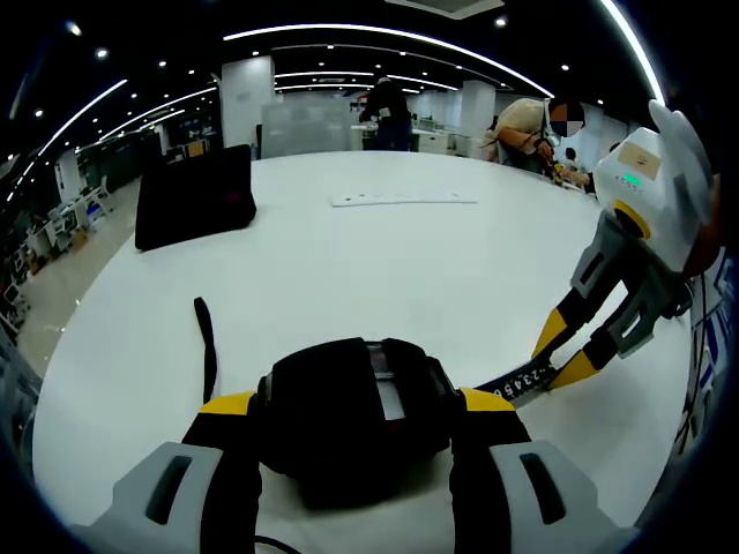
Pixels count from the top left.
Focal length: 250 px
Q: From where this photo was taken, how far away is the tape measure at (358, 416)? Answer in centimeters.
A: Around 7.0 cm.
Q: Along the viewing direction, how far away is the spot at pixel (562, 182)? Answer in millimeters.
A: Around 925 mm.
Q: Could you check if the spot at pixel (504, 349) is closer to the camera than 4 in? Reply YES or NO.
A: NO.
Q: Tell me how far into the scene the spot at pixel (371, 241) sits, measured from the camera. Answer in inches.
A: Around 12.6 in.
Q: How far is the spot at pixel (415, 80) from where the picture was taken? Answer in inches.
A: Around 181.6 in.
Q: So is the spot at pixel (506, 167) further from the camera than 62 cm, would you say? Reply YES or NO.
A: YES.
